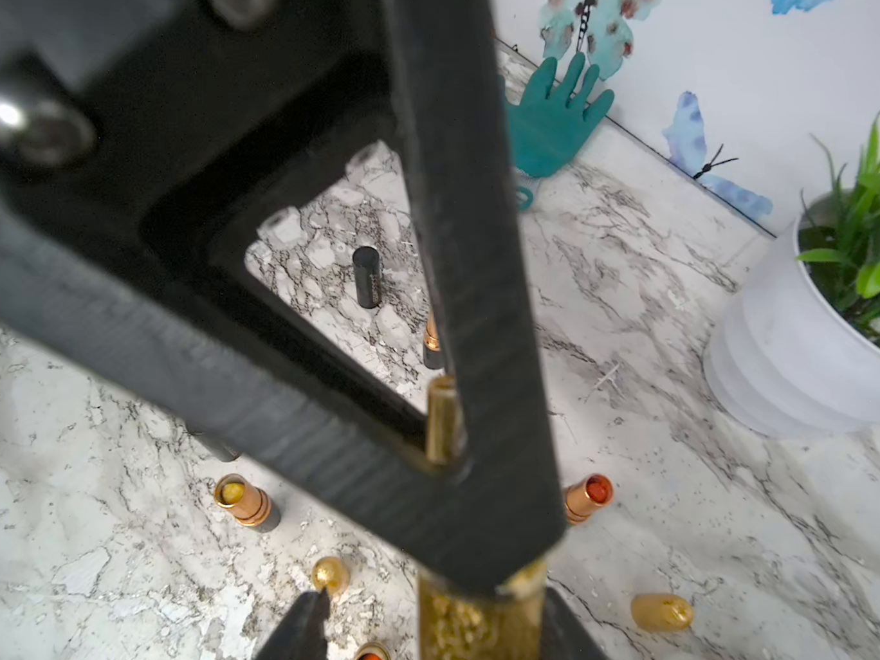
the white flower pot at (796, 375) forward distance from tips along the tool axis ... 16.3 cm
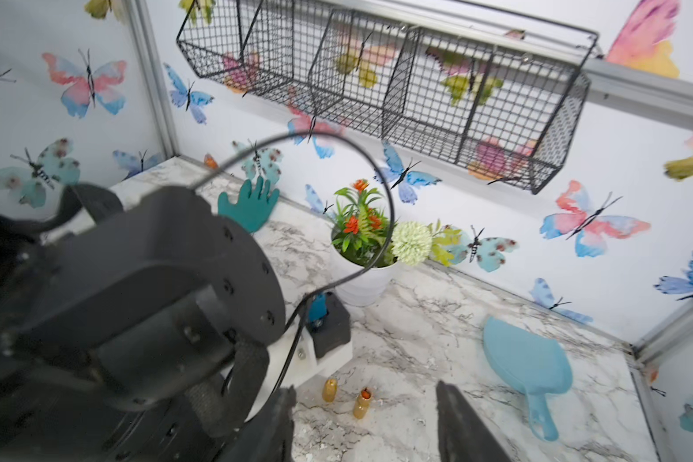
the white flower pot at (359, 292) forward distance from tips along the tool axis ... 34.4 cm
